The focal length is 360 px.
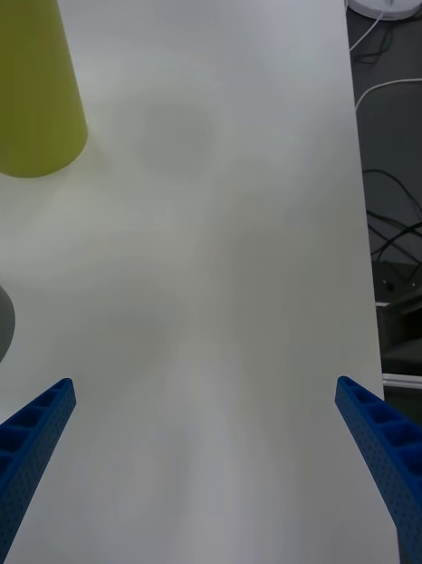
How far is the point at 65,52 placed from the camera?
0.407 metres

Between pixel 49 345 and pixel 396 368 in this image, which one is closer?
pixel 49 345

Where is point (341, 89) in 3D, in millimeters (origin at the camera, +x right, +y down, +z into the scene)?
(215, -316, 585)

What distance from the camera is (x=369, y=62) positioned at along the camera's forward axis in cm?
186.7

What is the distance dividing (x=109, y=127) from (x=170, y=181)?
0.470ft

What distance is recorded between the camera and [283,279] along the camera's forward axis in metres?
0.441

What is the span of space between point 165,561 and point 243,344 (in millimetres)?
220

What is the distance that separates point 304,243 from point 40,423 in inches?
15.44

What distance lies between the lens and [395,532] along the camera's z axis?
32.9 cm

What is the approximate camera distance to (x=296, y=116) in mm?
557

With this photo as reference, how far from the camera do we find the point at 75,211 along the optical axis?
0.486 metres

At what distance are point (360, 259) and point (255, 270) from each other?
136mm

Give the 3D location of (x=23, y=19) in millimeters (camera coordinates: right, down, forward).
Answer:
(-178, -248, 336)

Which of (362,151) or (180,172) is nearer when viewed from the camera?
(180,172)

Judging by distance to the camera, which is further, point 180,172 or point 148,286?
point 180,172

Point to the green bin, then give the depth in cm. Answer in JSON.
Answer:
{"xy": [33, 93], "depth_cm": 39.2}

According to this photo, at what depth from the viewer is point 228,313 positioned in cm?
42.4

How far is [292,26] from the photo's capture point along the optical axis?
64.6 cm
